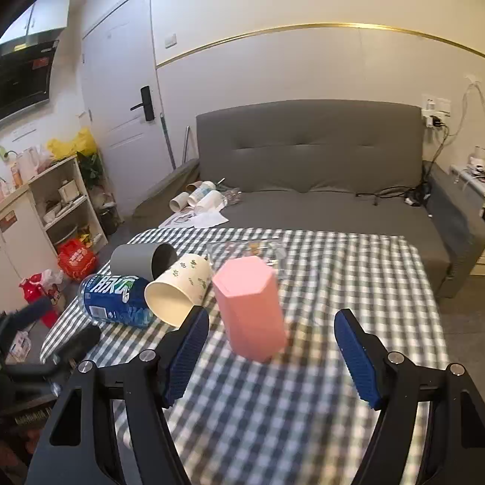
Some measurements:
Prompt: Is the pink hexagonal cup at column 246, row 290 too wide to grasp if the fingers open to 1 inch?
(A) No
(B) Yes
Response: (B) Yes

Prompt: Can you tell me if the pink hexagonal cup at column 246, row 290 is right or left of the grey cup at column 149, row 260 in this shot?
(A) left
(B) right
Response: (B) right

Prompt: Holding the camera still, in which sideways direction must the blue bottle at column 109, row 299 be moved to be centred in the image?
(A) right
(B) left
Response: (A) right

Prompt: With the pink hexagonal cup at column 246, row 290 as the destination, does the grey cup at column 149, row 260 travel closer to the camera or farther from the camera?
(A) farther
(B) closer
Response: (B) closer

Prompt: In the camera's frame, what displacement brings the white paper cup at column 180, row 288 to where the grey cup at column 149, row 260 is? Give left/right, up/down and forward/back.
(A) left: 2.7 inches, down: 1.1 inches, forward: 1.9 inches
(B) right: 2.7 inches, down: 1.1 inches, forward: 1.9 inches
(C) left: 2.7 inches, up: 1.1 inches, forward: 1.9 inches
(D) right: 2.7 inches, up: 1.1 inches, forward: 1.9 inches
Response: (C) left: 2.7 inches, up: 1.1 inches, forward: 1.9 inches

